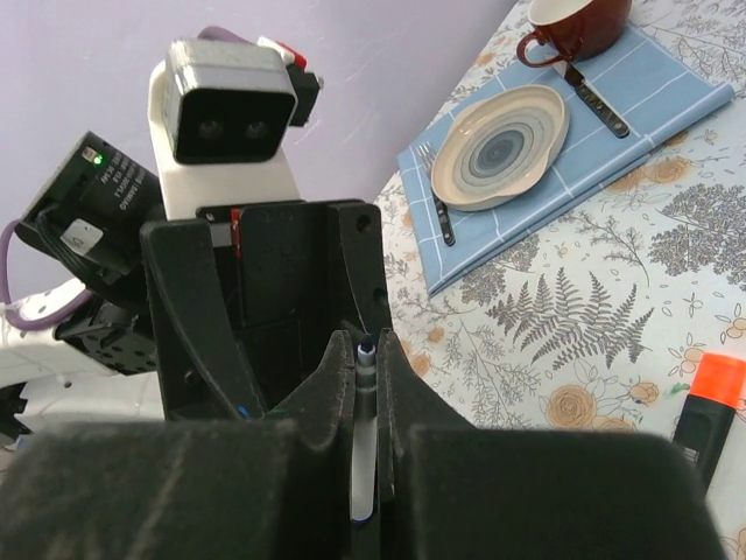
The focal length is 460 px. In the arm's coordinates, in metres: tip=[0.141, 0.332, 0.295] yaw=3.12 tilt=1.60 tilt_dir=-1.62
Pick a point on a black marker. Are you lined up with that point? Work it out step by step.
Black marker: pixel (713, 399)
Going straight down, the gripper lands at: (652, 523)
Error right in the image: about 0.068 m
Error up in the image: about 0.058 m
Image right, in the arm's axes = (cos(yaw), sin(yaw)) = (cos(3.12), sin(3.12)) = (-1.000, 0.022)
Image up, in the arm's axes = (-sin(yaw), cos(yaw)) = (-0.022, -1.000)
Move = error right * image right + error up * image up = 0.068 * (-1.000, 0.022) + 0.058 * (-0.022, -1.000) = (-0.069, -0.057) m
New position = tip + move = (0.141, 0.332) + (-0.069, -0.057) = (0.072, 0.275) m
Length of the move = sqrt((-0.069)^2 + (-0.057)^2) = 0.089 m
Lined up (within 0.02 m)? 0.089 >= 0.02, so no
